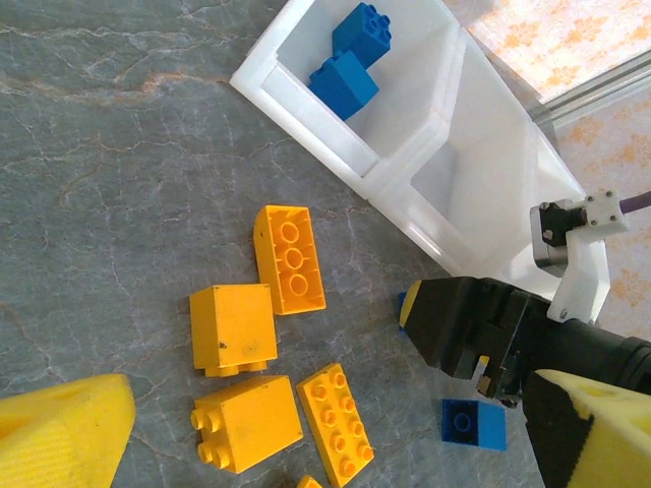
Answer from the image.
From the camera's point of view, is the blue brick at column 473, row 424 more than 50 cm away? Reply YES or NO.
NO
Along the viewing direction, how far away is pixel column 161, row 269? Round it.
Around 21 cm
From the viewpoint of this shot, is pixel column 268, row 57 under 50 cm away? Reply YES or NO.
YES
Work out how far pixel column 86, row 340 is from the camera's viewpoint. Round it.
Around 18 cm
Work out whether pixel column 312, row 253 or pixel column 515, row 240 is the more distant one.
Pixel column 515, row 240
Measure how far pixel column 268, row 57 and pixel column 515, row 240 are from each other. Round it.
Around 23 cm
Let me know the depth of pixel column 347, row 262. Round it.
Around 29 cm
how about pixel column 175, row 35, is it farther than 50 cm from the camera
Reply YES or NO.
NO
